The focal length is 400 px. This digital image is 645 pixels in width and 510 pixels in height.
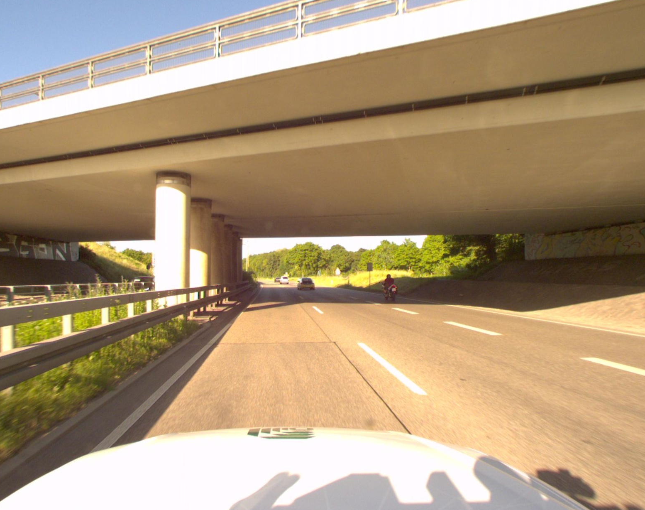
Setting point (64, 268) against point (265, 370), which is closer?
point (265, 370)

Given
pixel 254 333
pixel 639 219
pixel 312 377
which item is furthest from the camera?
pixel 639 219

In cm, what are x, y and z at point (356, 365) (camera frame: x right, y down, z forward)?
(54, 190, 701)

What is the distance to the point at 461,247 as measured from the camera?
42.8 metres

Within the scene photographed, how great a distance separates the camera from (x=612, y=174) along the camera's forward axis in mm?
15337

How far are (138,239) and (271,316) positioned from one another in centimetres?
3295

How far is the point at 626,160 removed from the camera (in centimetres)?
1363

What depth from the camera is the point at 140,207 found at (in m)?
22.4

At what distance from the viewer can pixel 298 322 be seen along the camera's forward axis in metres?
14.0

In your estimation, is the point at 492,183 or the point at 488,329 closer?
the point at 488,329

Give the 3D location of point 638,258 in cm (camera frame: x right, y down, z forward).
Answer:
(1699, 29, 2426)

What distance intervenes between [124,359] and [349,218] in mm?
21158

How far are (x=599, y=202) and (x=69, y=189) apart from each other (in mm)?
24557

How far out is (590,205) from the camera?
21547 millimetres

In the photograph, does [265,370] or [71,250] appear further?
[71,250]

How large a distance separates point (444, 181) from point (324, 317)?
6.84 metres

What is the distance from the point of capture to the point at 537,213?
2414cm

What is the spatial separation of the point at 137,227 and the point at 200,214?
15675 millimetres

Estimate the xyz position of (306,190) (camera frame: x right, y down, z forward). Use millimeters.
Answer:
(-836, -2770, 17841)

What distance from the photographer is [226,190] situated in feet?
58.2

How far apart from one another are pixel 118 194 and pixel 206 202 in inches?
165

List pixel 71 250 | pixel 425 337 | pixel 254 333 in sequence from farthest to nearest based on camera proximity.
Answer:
pixel 71 250 > pixel 254 333 > pixel 425 337

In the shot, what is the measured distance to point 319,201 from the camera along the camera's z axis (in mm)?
20368
